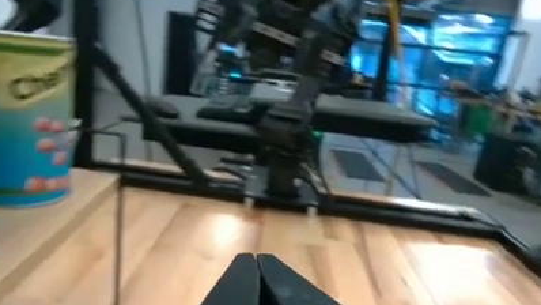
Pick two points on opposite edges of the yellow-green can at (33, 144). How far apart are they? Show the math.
True size: about 9.8 cm
Opposite edges: (25, 34), (38, 204)
Size in the image = sqrt((38 - 25)^2 + (204 - 34)^2) = 170 px
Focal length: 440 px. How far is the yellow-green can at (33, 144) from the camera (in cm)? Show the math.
Depth = focal length * true size / size in the image = 440 * 9.8 / 170 = 25.4 cm
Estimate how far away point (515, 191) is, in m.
4.677
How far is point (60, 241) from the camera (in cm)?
25.2
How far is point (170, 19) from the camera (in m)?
5.556
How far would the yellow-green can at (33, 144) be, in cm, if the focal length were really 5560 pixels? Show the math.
Depth = focal length * true size / size in the image = 5560 * 9.8 / 170 = 320.5 cm
